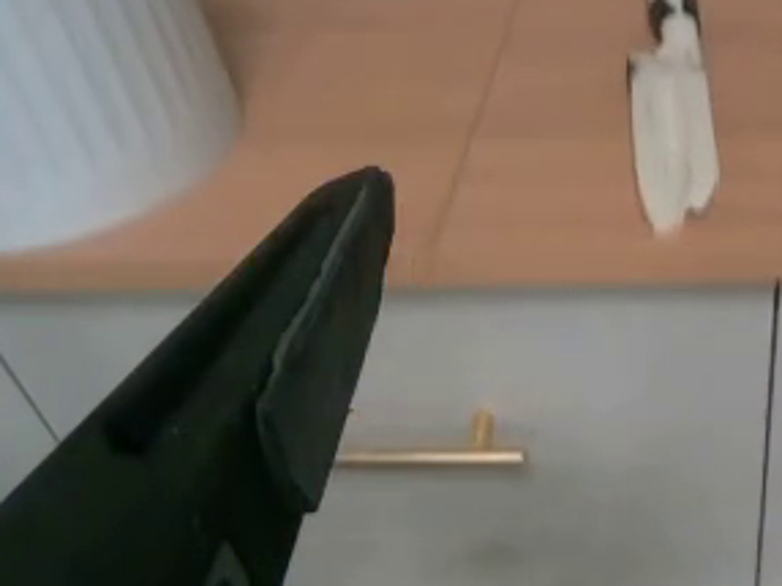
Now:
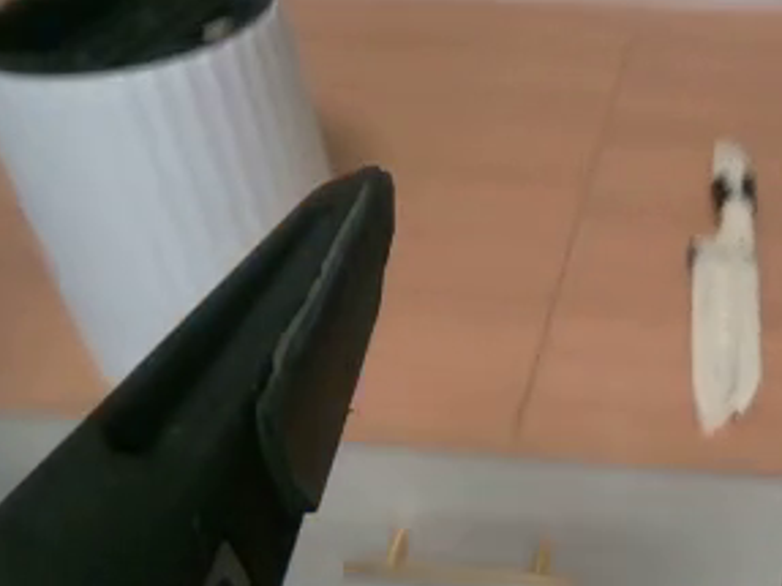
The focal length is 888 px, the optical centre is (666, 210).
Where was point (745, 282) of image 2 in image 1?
[693, 89]
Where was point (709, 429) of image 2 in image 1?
[662, 227]
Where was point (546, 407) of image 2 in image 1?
[465, 227]
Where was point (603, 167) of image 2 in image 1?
[525, 7]
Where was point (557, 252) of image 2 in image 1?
[474, 84]
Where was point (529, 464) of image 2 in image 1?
[449, 291]
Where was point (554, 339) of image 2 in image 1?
[473, 163]
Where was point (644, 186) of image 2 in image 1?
[572, 19]
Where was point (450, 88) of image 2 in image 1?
out of view
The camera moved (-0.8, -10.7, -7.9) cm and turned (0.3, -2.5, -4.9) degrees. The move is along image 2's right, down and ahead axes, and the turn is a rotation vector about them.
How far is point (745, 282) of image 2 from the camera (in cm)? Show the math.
Match in image 1: (693, 89)
Lens distortion: small
With the camera's turn undone = (693, 89) rotated by (-0.3, 2.5, 4.9) degrees = (742, 98)
Shift in y = 98 − 282 = -184 px
Pixels from centre = 98 − 210 = -112 px
Depth = (focal length × move down − pixels from centre × move ahead) ÷ shift = (888 × (-10.7) − (-112) × (-7.9)) ÷ (-184) = (-9501.6 − 884.8) ÷ (-184) = -10386.4 ÷ (-184) = 56.4 cm
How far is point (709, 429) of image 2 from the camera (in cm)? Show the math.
Match in image 1: (662, 227)
Lens distortion: small
With the camera's turn undone = (662, 227) rotated by (-0.3, 2.5, 4.9) degrees = (699, 233)
Shift in y = 233 − 429 = -196 px
Pixels from centre = 233 − 210 = 23 px
Depth = (focal length × move down − pixels from centre × move ahead) ÷ shift = (888 × (-10.7) − 23 × (-7.9)) ÷ (-196) = (-9501.6 − (-181.7)) ÷ (-196) = -9319.9 ÷ (-196) = 47.6 cm
